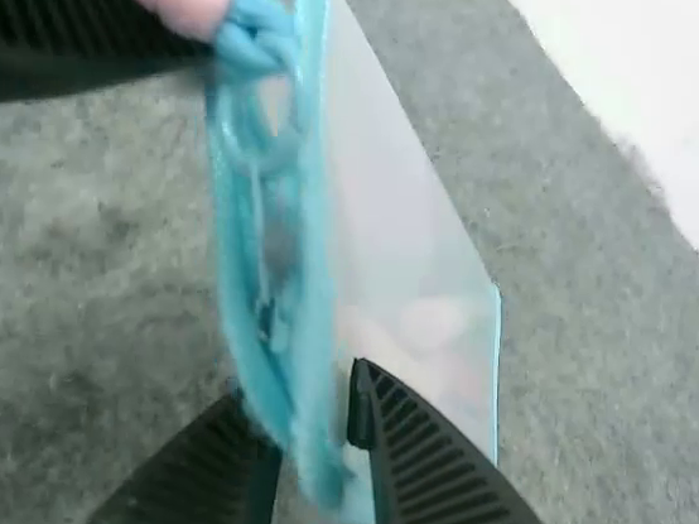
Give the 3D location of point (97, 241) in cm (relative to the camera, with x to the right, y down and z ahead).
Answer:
(-10.2, -0.8, 23.7)

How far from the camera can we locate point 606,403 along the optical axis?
11.81 inches

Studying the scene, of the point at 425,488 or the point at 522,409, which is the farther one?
the point at 522,409

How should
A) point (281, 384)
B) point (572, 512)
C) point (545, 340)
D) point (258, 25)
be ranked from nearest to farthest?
point (281, 384) < point (258, 25) < point (572, 512) < point (545, 340)

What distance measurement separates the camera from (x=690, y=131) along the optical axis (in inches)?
15.57

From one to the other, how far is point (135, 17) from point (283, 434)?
0.080m

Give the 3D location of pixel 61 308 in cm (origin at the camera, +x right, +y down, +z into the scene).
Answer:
(-10.9, 1.8, 22.1)

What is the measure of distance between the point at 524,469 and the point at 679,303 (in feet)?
0.581

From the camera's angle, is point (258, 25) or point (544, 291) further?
point (544, 291)

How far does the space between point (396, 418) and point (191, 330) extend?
148mm

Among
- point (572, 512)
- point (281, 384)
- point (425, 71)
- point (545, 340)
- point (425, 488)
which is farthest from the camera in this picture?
point (425, 71)

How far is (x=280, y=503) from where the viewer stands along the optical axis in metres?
0.218

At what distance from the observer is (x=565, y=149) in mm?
386

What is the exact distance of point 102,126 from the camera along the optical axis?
10.21 inches

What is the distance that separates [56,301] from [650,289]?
0.330m

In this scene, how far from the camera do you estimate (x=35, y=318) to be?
8.51 inches

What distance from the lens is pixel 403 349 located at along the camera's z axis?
24.3 centimetres

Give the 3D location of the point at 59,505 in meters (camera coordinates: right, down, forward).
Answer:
(-0.097, 0.082, 0.193)

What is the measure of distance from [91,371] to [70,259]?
0.047m

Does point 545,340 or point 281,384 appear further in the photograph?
point 545,340

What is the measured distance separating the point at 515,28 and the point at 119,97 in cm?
29.4

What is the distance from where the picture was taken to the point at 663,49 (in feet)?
1.305

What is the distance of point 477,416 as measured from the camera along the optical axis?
26.1cm
